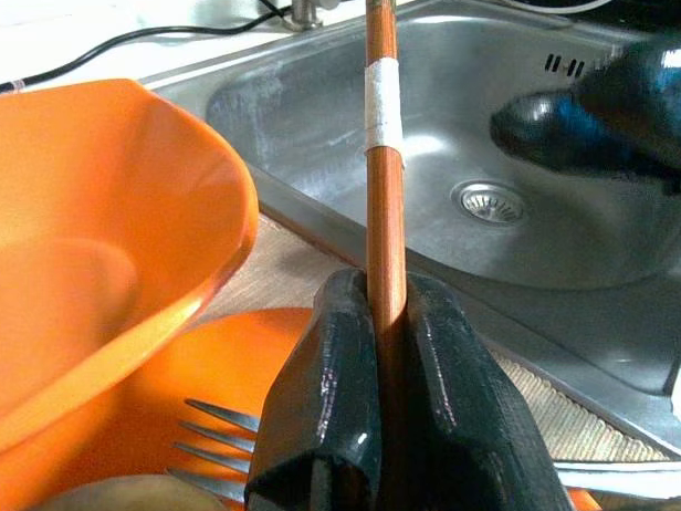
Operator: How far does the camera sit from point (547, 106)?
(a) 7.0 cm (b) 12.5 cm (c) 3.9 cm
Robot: (b) 12.5 cm
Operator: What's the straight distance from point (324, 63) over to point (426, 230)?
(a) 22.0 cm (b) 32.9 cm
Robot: (a) 22.0 cm
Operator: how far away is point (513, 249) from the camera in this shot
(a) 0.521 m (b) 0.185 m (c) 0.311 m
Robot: (a) 0.521 m
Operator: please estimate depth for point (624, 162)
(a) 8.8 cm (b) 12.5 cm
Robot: (b) 12.5 cm
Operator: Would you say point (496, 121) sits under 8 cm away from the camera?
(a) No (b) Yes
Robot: (a) No
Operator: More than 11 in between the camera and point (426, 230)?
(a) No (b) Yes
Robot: (b) Yes
